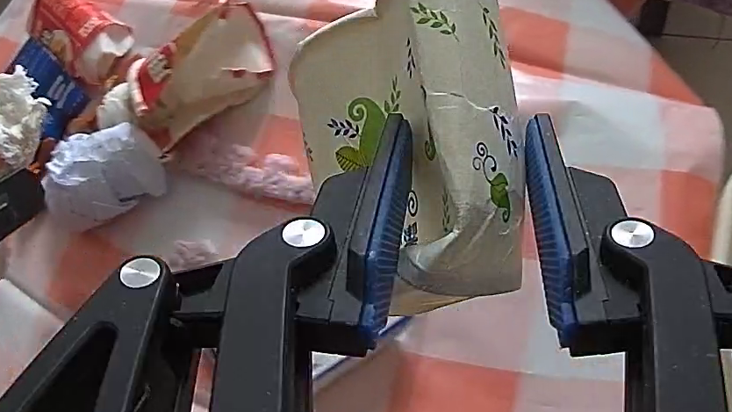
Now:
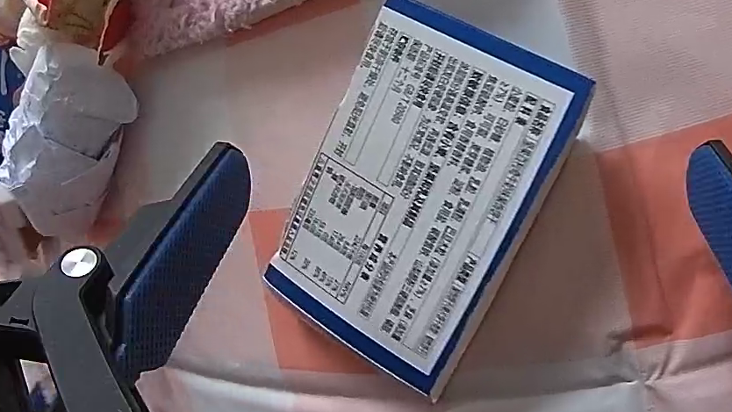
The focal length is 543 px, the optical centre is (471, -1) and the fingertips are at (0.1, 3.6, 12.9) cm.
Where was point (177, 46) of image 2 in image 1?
[210, 179]
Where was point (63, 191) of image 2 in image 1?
[89, 206]
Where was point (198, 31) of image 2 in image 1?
[229, 180]
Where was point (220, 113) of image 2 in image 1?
[216, 228]
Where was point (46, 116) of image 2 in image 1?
[108, 162]
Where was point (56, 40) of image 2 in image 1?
[138, 126]
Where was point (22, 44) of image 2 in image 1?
[108, 105]
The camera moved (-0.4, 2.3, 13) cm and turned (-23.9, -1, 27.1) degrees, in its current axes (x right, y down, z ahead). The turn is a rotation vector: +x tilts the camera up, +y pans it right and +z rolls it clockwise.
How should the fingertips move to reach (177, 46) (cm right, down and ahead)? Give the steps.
Same point in image 1: (210, 179)
Lens distortion: noticeable, but triangulation still works here
With the camera's turn undone = (210, 179) rotated by (23.9, 1, -27.1) degrees = (293, 41)
Disparity in x = 293 - 177 = 116 px
Pixels from centre = 293 - 471 = -178 px
Depth = (focal length × move right - pixels from centre × move ahead) / disparity = (543 × (-0.4) - (-178) × 13) / 116 = (-217.2 - (-2314)) / 116 = 2096.8 / 116 = 18.1 cm
Right of the camera ≈ -11.0 cm
Down from the camera ≈ 1.8 cm
Offset = (right, down, depth) - fingertips = (-11.0, 1.8, 18.1) - (0.1, 3.6, 12.9) = (-11.1, -1.8, 5.2) cm
Between the fingers? no
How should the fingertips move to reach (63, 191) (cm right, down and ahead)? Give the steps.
Same point in image 1: (89, 206)
Lens distortion: too large to triangulate
Estimated depth ≈ 15.2 cm
Right of the camera ≈ -15.4 cm
Down from the camera ≈ 7.3 cm
Offset = (right, down, depth) - fingertips = (-15.4, 7.3, 15.2) - (0.1, 3.6, 12.9) = (-15.5, 3.7, 2.3) cm
Between the fingers? no
